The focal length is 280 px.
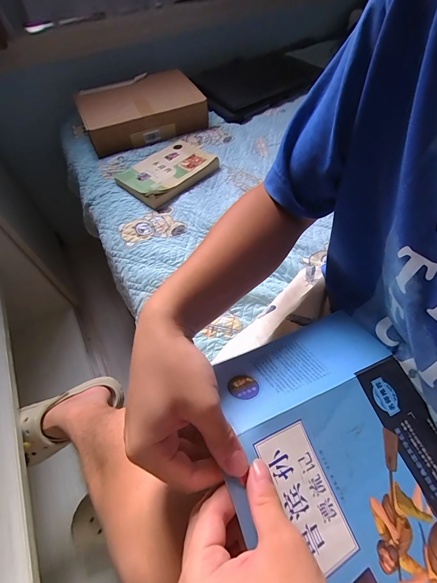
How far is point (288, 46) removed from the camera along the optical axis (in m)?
1.171

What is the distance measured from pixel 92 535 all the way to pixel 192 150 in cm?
97.0

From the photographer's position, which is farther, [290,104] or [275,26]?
[275,26]

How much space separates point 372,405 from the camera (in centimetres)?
26.6

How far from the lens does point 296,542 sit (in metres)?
0.147

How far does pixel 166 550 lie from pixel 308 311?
27.2 centimetres

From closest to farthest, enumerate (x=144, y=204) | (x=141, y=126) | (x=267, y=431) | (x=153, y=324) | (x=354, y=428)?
(x=153, y=324), (x=267, y=431), (x=354, y=428), (x=144, y=204), (x=141, y=126)

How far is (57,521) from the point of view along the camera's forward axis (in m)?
0.668

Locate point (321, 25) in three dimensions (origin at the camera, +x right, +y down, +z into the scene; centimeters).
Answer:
(43.7, -112.3, 117.3)

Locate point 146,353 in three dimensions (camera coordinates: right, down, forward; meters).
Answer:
(-0.051, 0.044, 0.197)

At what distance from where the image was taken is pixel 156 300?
217 mm

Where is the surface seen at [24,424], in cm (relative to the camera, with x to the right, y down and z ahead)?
(-37.4, 25.6, 53.4)

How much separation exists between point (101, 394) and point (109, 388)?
0.089 feet

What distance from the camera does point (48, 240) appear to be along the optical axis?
139.4 cm

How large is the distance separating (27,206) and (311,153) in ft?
4.316

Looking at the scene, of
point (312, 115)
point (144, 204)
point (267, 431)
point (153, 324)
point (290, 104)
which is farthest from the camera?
point (290, 104)

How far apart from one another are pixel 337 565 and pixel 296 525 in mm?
38

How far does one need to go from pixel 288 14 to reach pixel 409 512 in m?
1.570

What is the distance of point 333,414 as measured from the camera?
25.0 centimetres

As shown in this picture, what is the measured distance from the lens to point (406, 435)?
0.260 metres

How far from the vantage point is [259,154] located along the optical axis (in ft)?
2.645

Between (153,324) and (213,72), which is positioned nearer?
(153,324)
